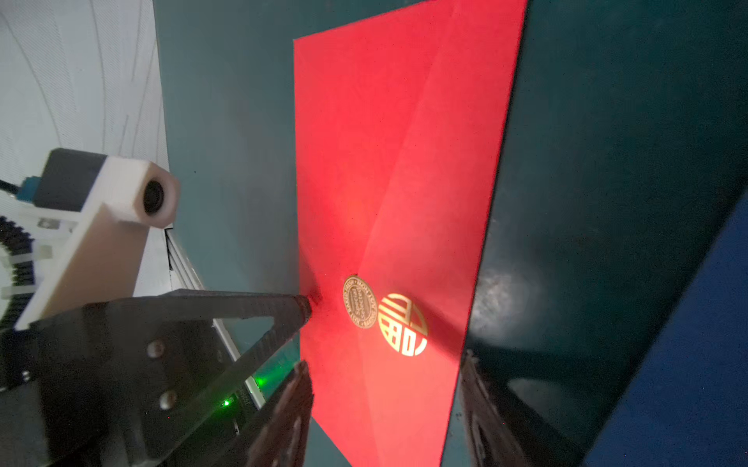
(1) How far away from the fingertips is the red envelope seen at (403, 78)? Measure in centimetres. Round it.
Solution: about 10cm
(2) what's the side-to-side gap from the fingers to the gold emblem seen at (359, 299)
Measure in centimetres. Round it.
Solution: 1cm to the left
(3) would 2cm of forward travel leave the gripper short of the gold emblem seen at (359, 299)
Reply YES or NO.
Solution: YES
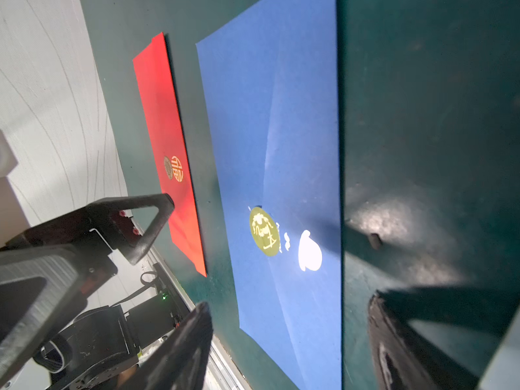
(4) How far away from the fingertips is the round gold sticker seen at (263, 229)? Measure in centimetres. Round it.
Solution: about 6cm
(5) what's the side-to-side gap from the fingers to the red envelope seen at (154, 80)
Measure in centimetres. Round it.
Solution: 13cm to the left
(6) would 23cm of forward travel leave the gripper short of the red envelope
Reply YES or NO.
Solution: NO
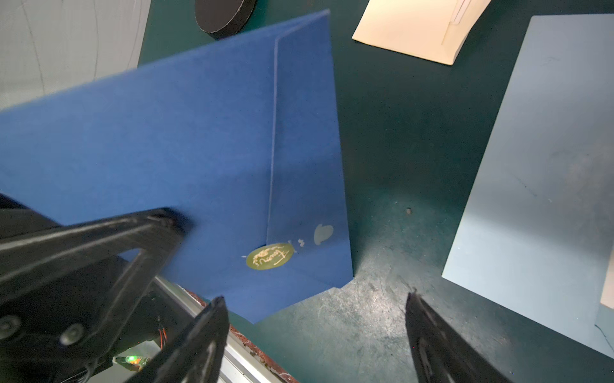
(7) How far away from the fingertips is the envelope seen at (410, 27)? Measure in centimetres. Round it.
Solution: about 23cm
